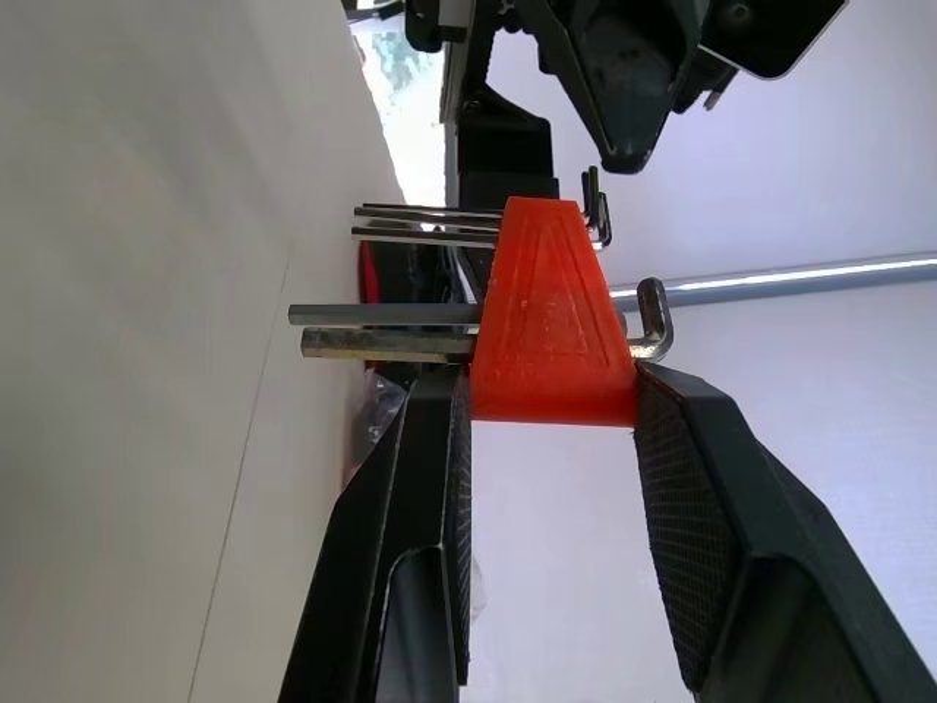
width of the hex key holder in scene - 0.9 inches
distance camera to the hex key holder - 4.0 inches
